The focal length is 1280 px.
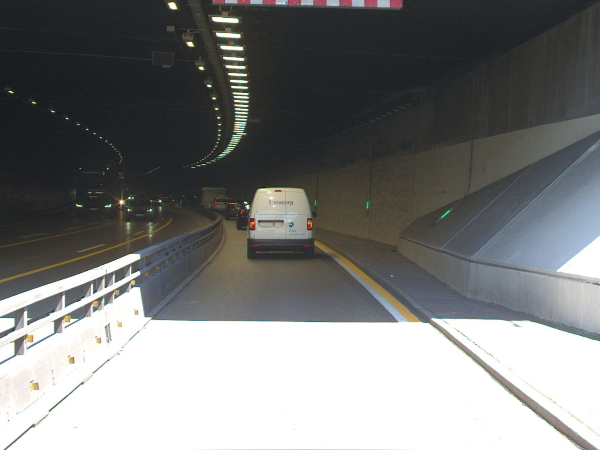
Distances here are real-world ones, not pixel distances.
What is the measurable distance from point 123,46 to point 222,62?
3.07 meters

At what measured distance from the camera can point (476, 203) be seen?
2926 cm

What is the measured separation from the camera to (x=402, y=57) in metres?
30.1

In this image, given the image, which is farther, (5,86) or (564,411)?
(5,86)

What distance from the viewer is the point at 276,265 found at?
2923 centimetres

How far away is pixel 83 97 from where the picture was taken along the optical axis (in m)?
49.7

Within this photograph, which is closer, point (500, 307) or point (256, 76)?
point (500, 307)

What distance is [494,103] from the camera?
3009 cm

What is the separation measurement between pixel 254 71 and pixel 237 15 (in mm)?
10302

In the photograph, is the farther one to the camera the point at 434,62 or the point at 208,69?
the point at 208,69

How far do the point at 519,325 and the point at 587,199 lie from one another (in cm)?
315

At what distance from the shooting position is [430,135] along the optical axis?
39.2m

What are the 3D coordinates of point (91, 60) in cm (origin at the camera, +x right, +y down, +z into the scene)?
(-576, -452, 3549)

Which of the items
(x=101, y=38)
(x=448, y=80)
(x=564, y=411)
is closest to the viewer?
(x=564, y=411)

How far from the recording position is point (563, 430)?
8.96m

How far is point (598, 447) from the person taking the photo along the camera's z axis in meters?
8.11

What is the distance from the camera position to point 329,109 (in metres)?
49.2

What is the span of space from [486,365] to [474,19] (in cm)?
1289

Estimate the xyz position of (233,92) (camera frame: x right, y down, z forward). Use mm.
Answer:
(-2136, -4213, 40940)

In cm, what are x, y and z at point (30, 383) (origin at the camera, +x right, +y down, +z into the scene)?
(-180, 105, 859)

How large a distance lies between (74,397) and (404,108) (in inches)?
1352

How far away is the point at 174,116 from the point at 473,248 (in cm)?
3889

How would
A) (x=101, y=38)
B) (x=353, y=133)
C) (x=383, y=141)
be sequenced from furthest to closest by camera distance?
(x=353, y=133), (x=383, y=141), (x=101, y=38)
